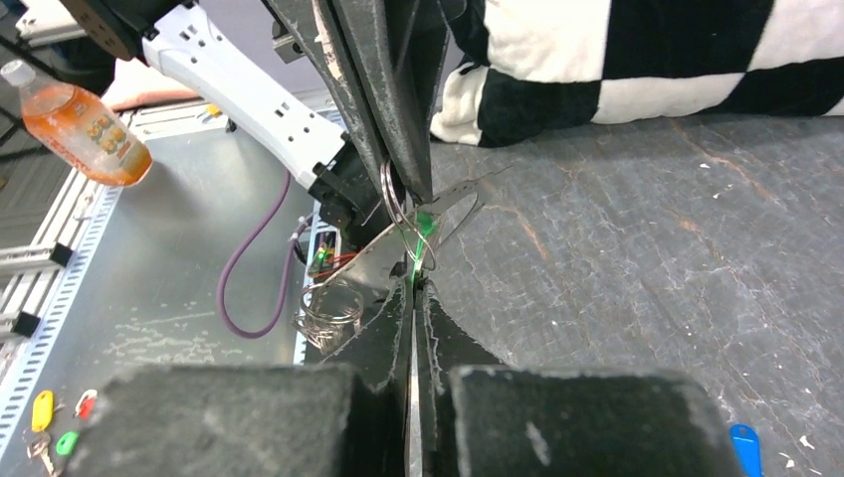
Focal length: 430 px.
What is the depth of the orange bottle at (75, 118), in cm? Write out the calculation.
Actual span ≈ 10.1 cm
Endpoints: (51, 149), (94, 95)
Span in the image = √((94 − 51)² + (149 − 95)²) = 69 px
Distance = focal length × actual span / span in the image = 430 × 10.1 / 69 = 62.9 cm
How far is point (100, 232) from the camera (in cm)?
64.7
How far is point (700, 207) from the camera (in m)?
0.503
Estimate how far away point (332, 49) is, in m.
0.119
